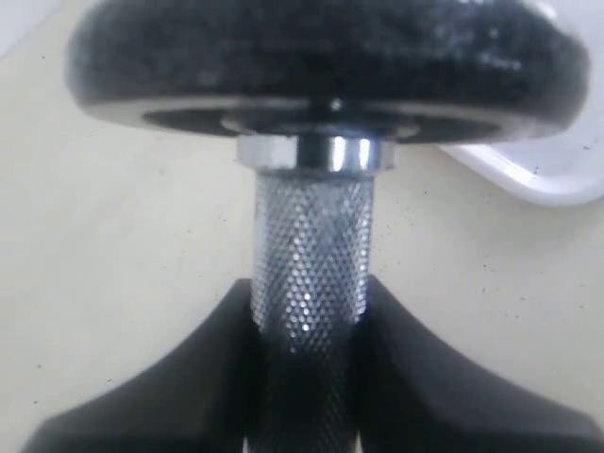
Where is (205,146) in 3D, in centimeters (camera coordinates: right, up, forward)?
(-5.2, 3.2, 25.6)

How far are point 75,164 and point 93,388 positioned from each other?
0.441 feet

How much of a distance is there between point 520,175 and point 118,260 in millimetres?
192

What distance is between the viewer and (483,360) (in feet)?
0.558

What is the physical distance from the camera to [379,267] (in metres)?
0.196

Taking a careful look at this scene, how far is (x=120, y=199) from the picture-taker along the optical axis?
0.256 metres

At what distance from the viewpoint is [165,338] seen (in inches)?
8.25

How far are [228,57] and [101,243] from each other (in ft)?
0.694

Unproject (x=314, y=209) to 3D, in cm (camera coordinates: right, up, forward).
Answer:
(0.3, -0.1, 8.7)

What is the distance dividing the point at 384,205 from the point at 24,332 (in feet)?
0.617

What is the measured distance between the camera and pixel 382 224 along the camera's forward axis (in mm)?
204

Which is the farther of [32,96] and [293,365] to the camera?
[32,96]

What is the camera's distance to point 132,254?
236 millimetres

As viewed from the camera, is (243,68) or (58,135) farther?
(58,135)

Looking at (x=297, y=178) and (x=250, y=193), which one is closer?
(x=297, y=178)

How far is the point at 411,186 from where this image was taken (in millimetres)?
208

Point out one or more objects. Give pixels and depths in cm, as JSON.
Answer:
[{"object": "black disc", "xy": [326, 56], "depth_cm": 5.9}, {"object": "tray", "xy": [557, 171], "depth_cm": 18.8}]

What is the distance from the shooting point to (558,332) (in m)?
0.167
